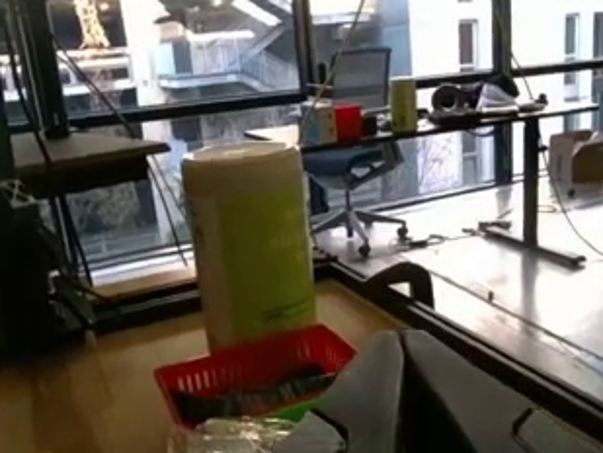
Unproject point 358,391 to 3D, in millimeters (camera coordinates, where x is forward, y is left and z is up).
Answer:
(78, -7, -21)

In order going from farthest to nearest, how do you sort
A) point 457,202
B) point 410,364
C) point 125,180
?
point 457,202
point 125,180
point 410,364

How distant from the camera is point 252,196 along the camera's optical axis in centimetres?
52.7

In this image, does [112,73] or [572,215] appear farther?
[572,215]

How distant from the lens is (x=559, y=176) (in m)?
4.107

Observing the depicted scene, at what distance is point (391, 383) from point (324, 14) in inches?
149.90

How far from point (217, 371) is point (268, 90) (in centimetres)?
322.6

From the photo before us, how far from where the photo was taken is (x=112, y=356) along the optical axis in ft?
2.233

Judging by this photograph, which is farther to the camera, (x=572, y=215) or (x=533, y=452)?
(x=572, y=215)

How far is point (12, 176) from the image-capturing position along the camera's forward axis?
27.09 inches

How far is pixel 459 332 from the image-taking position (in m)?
0.611

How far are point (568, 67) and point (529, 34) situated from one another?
1.403 ft

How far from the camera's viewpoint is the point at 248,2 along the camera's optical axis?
3.524 meters

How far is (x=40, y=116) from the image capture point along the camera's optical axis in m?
1.522

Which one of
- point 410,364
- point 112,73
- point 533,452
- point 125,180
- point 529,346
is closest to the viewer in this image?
point 533,452

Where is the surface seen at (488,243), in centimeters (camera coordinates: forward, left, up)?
(355.7, -107.7, -9.5)

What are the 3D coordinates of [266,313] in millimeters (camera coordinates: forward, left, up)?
(554, 29, -76)

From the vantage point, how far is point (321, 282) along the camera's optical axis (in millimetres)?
835

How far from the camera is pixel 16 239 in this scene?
0.674m

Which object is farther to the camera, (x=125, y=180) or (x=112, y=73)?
(x=112, y=73)

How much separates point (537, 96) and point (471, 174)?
977 mm

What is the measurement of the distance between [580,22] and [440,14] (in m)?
1.221

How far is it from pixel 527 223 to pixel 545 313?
941 millimetres
